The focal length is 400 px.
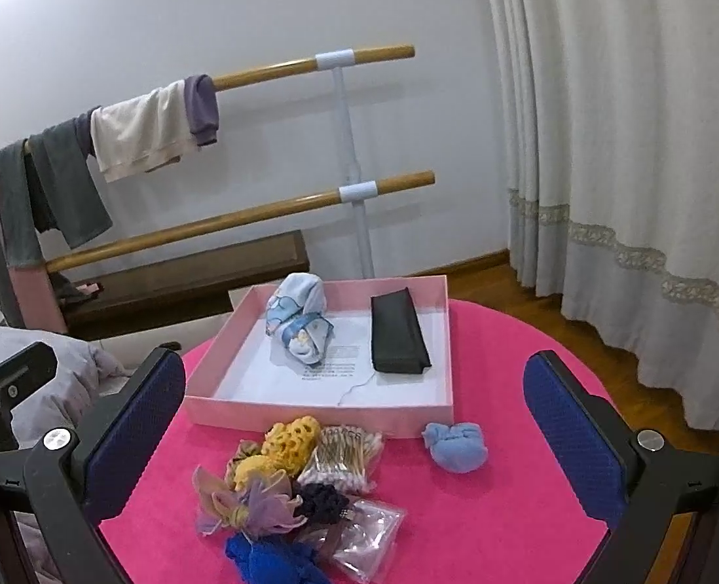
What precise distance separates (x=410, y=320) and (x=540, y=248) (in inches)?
51.49

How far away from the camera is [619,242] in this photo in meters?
1.155

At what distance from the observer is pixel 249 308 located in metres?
0.591

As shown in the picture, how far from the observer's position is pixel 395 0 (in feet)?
4.506

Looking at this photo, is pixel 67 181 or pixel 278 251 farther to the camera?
pixel 278 251

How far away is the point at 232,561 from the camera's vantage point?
28.0 cm

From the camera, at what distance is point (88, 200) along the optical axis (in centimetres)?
118.8

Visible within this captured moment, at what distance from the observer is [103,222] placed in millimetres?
1247

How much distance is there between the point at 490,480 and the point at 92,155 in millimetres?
1538

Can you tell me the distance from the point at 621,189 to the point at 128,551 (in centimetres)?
144.6

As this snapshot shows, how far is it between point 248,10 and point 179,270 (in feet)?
3.601

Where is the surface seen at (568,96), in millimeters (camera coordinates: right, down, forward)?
(792, -701, 1234)

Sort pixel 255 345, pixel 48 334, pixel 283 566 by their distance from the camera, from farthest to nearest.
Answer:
pixel 48 334, pixel 255 345, pixel 283 566

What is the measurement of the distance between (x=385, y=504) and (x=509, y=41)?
5.420 ft

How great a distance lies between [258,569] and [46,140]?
1512 millimetres

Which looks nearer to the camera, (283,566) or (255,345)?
(283,566)

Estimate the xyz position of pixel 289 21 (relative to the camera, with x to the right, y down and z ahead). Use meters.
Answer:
(-0.281, -1.063, 1.330)

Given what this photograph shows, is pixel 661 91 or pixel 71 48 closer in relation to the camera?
pixel 661 91

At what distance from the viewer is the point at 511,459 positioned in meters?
0.339

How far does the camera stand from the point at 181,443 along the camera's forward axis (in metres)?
0.405

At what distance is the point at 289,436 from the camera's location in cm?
34.9

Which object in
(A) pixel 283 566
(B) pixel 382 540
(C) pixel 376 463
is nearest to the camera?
(A) pixel 283 566

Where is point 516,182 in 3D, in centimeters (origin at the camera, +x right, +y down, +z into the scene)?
(70.8, -47.4, 166.6)
